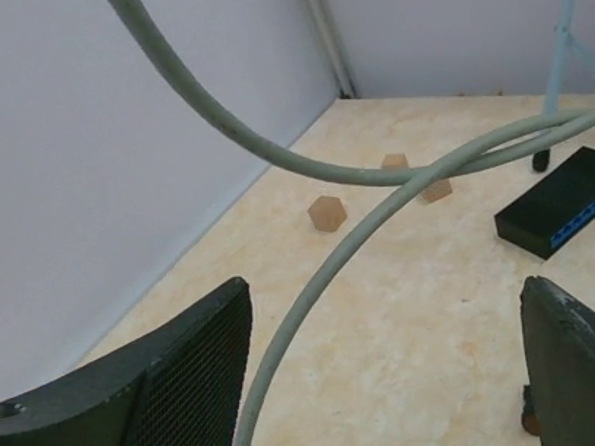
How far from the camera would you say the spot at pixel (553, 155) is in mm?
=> 699 mm
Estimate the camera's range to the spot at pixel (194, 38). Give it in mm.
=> 870 mm
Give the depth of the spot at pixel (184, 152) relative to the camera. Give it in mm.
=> 874 mm
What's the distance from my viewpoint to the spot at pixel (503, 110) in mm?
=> 821 mm
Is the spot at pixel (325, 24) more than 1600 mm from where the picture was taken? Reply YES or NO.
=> NO
